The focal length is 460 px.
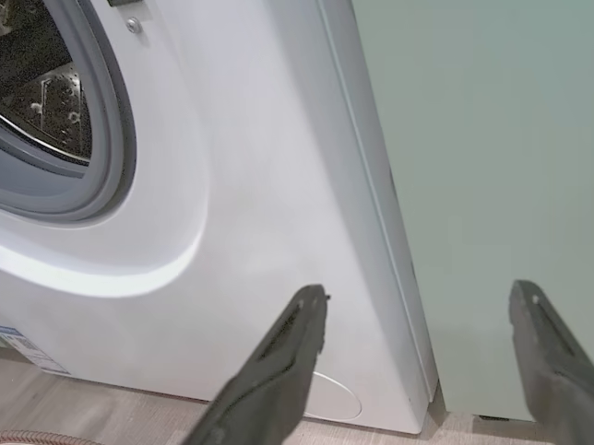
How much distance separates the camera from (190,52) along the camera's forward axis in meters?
0.260

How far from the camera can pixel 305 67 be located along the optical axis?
24.4cm

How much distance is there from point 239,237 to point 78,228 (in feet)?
0.655

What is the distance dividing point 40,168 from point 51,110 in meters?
0.093

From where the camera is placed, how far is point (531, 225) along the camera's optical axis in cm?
24.3

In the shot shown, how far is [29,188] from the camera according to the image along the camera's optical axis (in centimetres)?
49.0

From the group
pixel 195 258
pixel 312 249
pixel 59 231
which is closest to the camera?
pixel 312 249

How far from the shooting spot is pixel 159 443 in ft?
2.079

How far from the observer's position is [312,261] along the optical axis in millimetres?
336

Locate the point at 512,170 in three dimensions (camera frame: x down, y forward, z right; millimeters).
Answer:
(-28, 227, 117)

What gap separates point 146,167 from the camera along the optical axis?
14.69 inches

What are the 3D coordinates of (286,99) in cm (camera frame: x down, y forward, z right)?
(-6.7, 25.3, -0.5)

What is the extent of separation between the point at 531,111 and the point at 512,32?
0.041 m

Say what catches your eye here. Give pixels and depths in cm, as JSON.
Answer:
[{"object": "washing machine", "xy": [210, 167], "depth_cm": 31.6}]

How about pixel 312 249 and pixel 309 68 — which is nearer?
pixel 309 68

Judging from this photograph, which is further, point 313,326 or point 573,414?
point 313,326

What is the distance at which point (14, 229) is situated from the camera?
0.524 meters

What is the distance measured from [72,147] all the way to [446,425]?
1.693ft
